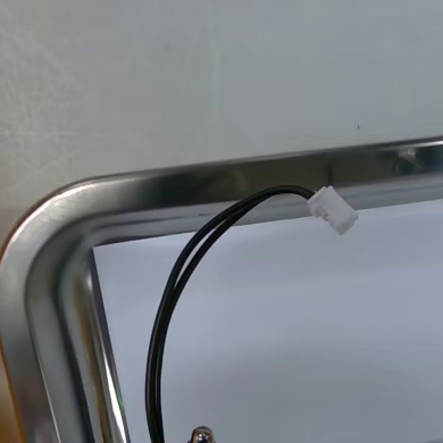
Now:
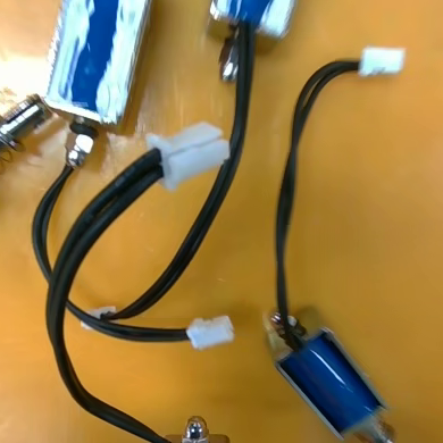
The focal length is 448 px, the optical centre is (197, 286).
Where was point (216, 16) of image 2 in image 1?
out of view
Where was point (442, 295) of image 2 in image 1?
out of view
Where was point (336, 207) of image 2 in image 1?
out of view
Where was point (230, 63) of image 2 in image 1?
out of view
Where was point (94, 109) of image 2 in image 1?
out of view
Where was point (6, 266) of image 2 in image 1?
out of view
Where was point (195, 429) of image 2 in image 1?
moved
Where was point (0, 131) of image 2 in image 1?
out of view
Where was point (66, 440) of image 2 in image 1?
out of view
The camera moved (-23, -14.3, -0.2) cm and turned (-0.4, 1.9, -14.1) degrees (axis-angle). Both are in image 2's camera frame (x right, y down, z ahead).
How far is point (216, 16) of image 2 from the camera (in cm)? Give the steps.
Match in image 1: out of view, so can't triangulate
Depth ≈ 8.5 cm
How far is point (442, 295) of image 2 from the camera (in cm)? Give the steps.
Match in image 1: out of view, so can't triangulate
Depth ≈ 11.8 cm
